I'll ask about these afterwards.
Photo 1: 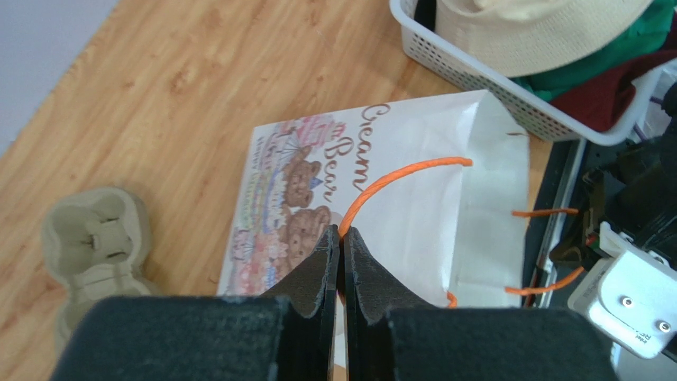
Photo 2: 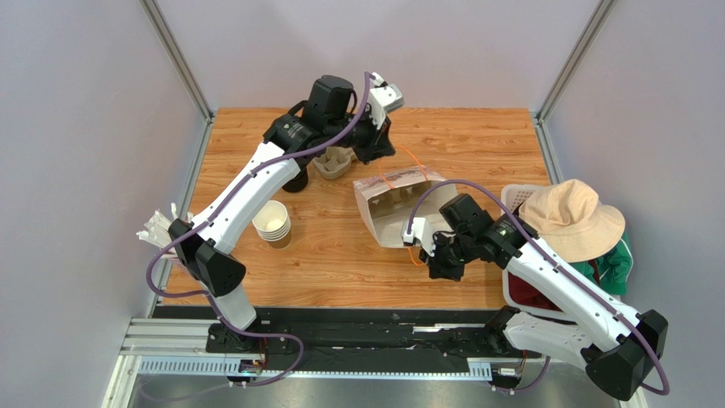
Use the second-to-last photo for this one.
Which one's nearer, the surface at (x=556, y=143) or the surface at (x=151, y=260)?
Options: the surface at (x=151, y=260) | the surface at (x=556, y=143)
the surface at (x=151, y=260)
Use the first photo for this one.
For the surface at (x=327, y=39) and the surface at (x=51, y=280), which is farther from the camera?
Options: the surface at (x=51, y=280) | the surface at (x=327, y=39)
the surface at (x=327, y=39)
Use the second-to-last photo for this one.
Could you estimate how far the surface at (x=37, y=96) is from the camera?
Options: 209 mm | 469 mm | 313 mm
469 mm
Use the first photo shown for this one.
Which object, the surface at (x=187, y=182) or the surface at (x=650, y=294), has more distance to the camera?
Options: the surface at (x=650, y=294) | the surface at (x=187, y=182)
the surface at (x=187, y=182)
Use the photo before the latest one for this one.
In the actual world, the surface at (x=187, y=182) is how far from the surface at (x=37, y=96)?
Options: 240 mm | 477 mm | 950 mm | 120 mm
240 mm
